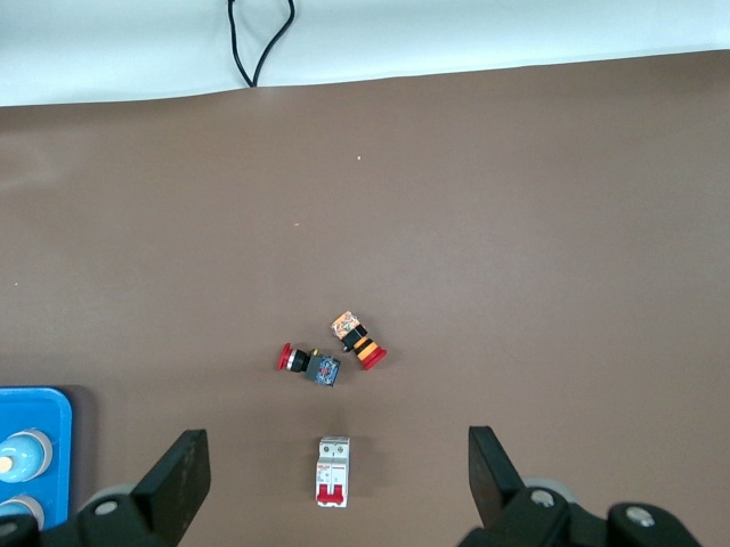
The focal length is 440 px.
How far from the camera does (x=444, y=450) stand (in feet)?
1.920

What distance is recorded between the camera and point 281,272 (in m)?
0.610

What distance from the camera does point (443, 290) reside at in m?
0.604

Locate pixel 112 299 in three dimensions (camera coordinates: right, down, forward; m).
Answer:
(-0.356, 0.034, 0.612)

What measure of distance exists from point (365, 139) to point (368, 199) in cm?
8.8

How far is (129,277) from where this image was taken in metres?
0.614

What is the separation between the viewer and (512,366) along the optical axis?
1.944ft

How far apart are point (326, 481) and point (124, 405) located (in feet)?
0.988

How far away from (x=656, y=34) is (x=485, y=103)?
265 mm

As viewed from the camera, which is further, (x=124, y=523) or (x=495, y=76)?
(x=495, y=76)

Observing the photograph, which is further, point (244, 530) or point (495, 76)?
point (495, 76)

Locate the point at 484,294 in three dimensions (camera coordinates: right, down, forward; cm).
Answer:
(15.9, 2.7, 60.2)

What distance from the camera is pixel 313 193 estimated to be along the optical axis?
619 millimetres

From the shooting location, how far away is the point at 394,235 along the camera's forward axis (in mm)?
611

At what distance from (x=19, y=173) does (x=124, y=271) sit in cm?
21.6

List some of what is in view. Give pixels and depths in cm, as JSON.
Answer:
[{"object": "white circuit breaker", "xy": [332, 471], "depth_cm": 52.4}]

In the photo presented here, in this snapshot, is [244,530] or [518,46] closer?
[244,530]

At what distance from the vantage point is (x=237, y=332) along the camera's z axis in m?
0.604
